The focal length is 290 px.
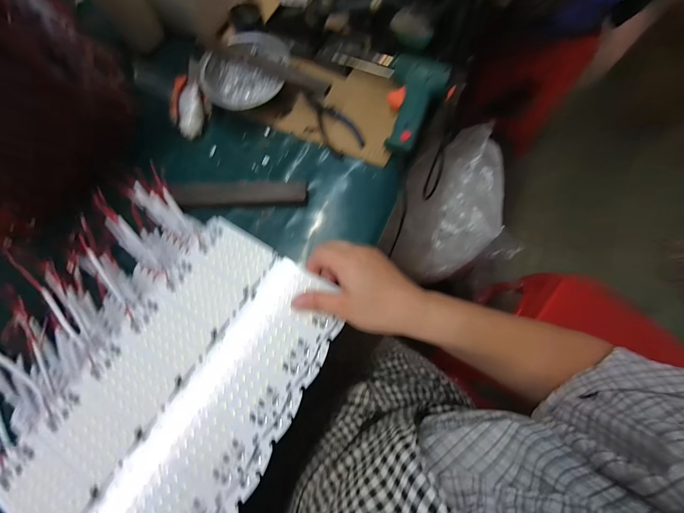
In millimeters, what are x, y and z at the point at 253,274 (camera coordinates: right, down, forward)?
(-95, 19, 313)

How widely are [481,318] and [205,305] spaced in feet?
0.926

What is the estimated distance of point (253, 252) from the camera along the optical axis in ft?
1.053

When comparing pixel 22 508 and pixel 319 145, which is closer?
pixel 22 508

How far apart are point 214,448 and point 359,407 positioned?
0.586ft

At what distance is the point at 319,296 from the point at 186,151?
12.53 inches

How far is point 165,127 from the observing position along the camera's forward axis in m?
0.433

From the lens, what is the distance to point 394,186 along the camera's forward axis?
1.334ft

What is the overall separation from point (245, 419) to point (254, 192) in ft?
0.931

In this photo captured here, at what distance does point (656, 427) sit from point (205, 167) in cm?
50.0

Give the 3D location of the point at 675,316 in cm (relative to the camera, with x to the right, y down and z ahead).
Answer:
(122.0, 21.8, 107.5)

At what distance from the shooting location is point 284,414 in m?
0.268

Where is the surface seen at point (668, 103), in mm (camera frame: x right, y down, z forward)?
(1536, -719, 1383)

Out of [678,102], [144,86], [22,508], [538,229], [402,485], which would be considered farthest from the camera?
[678,102]

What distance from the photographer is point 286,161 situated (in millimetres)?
428

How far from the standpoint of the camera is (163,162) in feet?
1.366

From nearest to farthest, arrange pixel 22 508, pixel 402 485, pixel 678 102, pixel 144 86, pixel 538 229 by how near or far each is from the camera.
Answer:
pixel 402 485
pixel 22 508
pixel 144 86
pixel 538 229
pixel 678 102

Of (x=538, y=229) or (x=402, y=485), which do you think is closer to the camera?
(x=402, y=485)

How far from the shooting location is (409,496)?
7.05 inches

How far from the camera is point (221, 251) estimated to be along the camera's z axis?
323 millimetres

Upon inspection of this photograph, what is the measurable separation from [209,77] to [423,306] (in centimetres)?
44.5

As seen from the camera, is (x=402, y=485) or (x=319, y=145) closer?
(x=402, y=485)

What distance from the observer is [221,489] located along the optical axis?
24.6 cm
